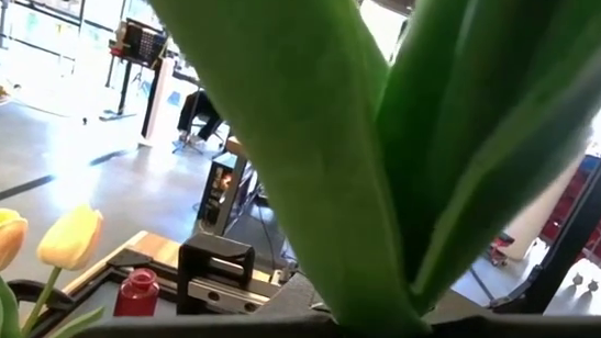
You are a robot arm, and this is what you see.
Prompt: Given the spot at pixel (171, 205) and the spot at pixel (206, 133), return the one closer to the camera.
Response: It's the spot at pixel (171, 205).

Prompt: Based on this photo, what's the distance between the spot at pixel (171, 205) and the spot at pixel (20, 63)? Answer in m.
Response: I get 3.14 m.

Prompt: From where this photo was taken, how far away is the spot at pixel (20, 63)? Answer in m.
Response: I'd estimate 4.34 m.

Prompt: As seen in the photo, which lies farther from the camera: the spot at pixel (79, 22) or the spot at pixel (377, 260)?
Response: Looks like the spot at pixel (79, 22).

